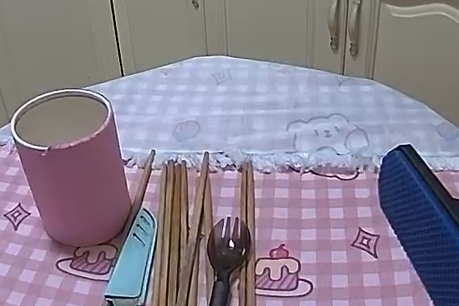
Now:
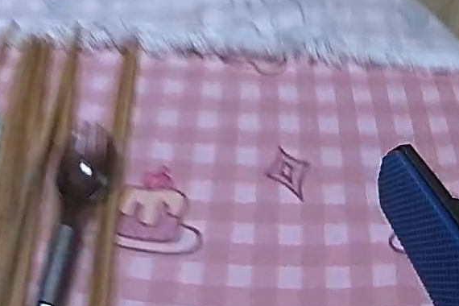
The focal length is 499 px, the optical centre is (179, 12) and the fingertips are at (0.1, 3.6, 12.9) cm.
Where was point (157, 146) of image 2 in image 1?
[275, 231]
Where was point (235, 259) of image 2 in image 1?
[337, 297]
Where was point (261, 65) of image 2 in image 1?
[341, 175]
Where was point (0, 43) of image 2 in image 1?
[145, 165]
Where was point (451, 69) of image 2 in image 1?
out of view
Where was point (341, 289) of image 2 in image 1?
out of view
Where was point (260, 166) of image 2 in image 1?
[347, 239]
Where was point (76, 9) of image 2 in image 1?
[199, 140]
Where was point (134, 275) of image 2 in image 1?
out of view
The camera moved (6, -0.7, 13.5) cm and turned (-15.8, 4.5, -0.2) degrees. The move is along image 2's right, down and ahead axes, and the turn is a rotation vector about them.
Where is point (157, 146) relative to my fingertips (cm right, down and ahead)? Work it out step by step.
Match in image 1: (275, 231)
Lens distortion: too large to triangulate
Depth ≈ 28.2 cm
Right of the camera ≈ -1.3 cm
Down from the camera ≈ 7.8 cm
Offset = (right, down, depth) - fingertips = (-1.3, 7.8, 28.2) - (0.1, 3.6, 12.9) = (-1.4, 4.2, 15.3) cm
Between the fingers? no
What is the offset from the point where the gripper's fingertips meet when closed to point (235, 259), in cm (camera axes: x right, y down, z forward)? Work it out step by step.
Match in image 1: (337, 297)
Lens distortion: too large to triangulate
Depth ≈ 22.4 cm
Right of the camera ≈ 2.8 cm
Down from the camera ≈ 12.3 cm
Offset = (right, down, depth) - fingertips = (2.8, 12.3, 22.4) - (0.1, 3.6, 12.9) = (2.7, 8.7, 9.5) cm
Between the fingers? no
